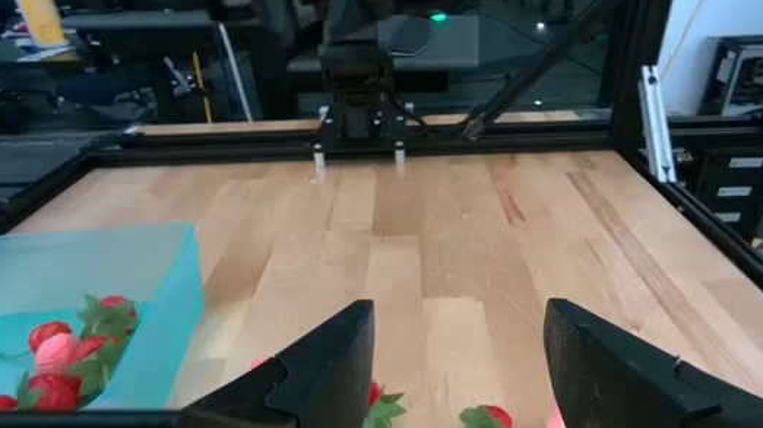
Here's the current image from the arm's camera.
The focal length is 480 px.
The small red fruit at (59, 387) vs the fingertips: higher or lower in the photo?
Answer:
lower
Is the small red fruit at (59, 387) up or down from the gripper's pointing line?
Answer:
down
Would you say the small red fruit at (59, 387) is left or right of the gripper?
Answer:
left
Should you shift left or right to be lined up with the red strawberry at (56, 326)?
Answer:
left
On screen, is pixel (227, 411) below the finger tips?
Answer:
yes
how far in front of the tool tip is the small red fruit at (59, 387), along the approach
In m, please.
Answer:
approximately 0.138 meters
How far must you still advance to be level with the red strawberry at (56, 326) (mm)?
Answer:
approximately 196 millimeters
